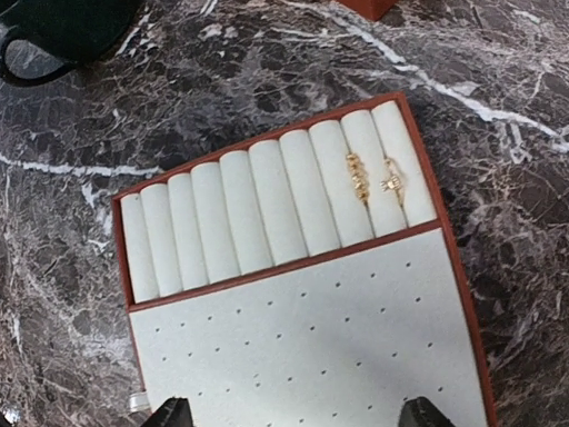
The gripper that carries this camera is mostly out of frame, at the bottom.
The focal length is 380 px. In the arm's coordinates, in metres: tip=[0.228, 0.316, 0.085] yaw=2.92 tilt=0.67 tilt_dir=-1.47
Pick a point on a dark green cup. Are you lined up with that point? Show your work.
Dark green cup: pixel (72, 7)
Spot straight below the gripper: (328, 379)
Error right in the picture ~ -0.152 m
Error up in the picture ~ 0.206 m
Picture right, in the arm's axes = (cos(yaw), sin(yaw)) = (cos(2.92), sin(2.92)) = (-0.976, 0.220)
Picture up, in the arm's axes = (-sin(yaw), cos(yaw)) = (-0.220, -0.976)
Move = error right * picture right + error up * picture up = -0.152 * (-0.976, 0.220) + 0.206 * (-0.220, -0.976) = (0.103, -0.234) m
Goal = tip + move = (0.228, 0.316) + (0.103, -0.234) = (0.331, 0.082) m
Length of the move = sqrt(0.103**2 + (-0.234)**2) = 0.256 m
Lined up (within 0.02 m)? 0.256 >= 0.02, so no
